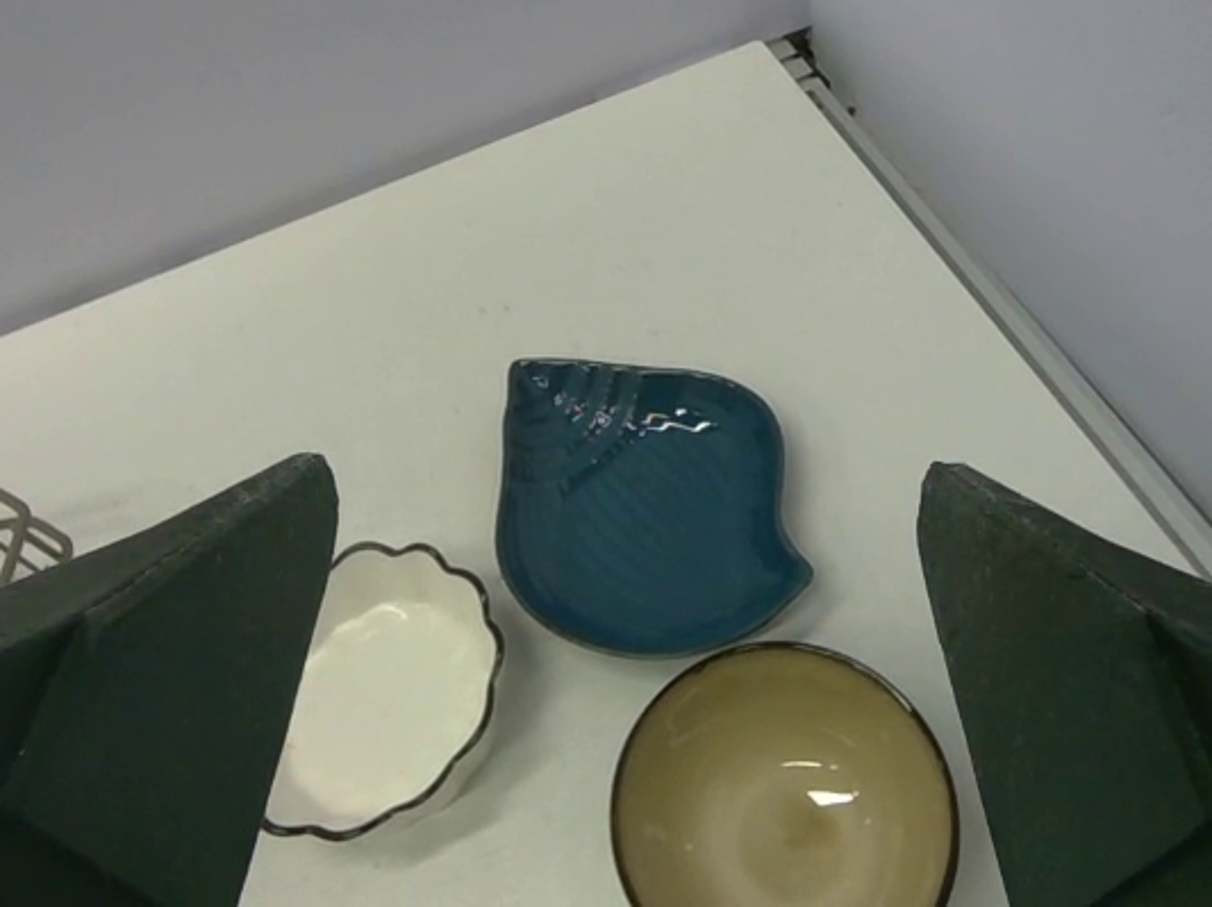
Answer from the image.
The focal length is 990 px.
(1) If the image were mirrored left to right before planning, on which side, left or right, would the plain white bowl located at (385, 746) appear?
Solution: right
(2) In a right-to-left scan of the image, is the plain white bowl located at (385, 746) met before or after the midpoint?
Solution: after
